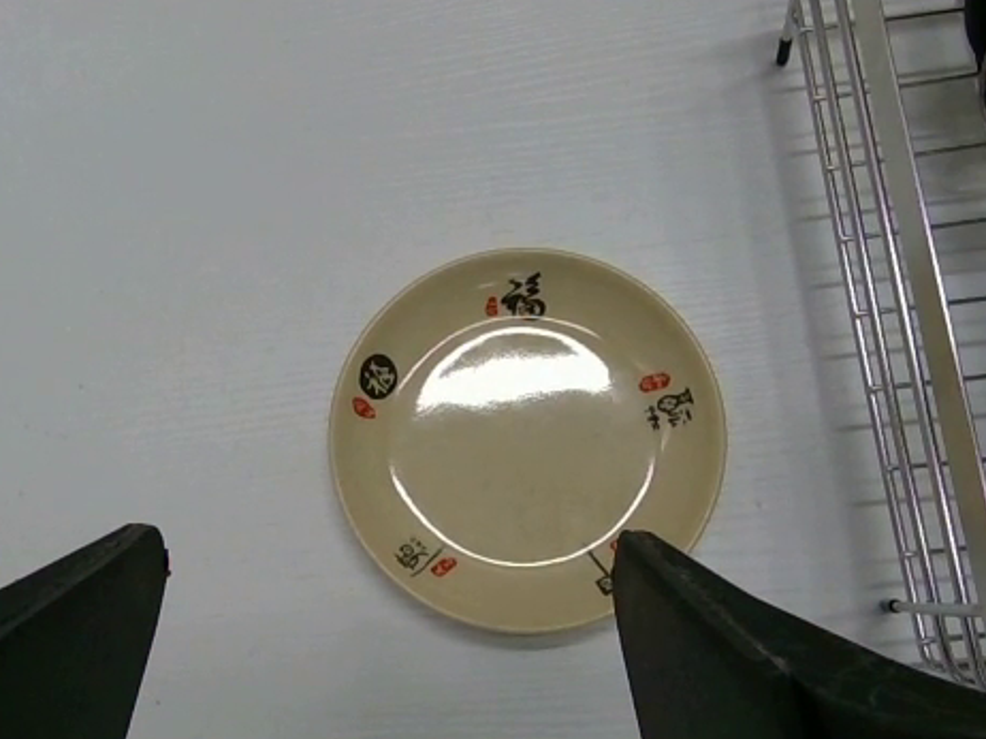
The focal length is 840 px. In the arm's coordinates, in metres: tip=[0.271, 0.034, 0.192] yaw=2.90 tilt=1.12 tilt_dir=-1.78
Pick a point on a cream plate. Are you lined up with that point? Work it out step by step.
Cream plate: pixel (526, 445)
Where the gripper would land, going straight down: (439, 605)
Offset right in the picture ≈ 0.034 m
Offset up in the picture ≈ 0.063 m
Picture right, in the arm's axes = (cos(yaw), sin(yaw)) = (cos(2.90), sin(2.90)) = (-0.971, 0.239)
Picture up, in the arm's axes = (-sin(yaw), cos(yaw)) = (-0.239, -0.971)
Move = offset right × picture right + offset up × picture up = 0.034 × (-0.971, 0.239) + 0.063 × (-0.239, -0.971) = (-0.048, -0.053) m
Target = tip + move = (0.271, 0.034) + (-0.048, -0.053) = (0.223, -0.019) m
Length of the move = √((-0.048)² + (-0.053)²) = 0.072 m
Lined up (within 0.02 m)? 0.072 ≥ 0.02, so no
